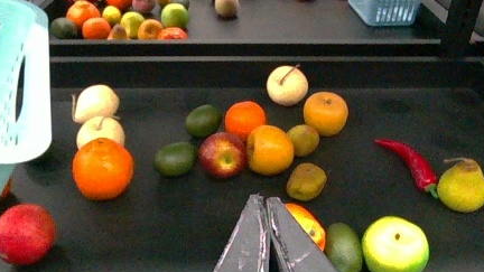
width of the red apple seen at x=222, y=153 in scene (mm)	80
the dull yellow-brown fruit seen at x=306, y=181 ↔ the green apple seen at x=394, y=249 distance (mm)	177
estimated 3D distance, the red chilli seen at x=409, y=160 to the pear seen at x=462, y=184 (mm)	109
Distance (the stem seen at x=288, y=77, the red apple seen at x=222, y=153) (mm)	289
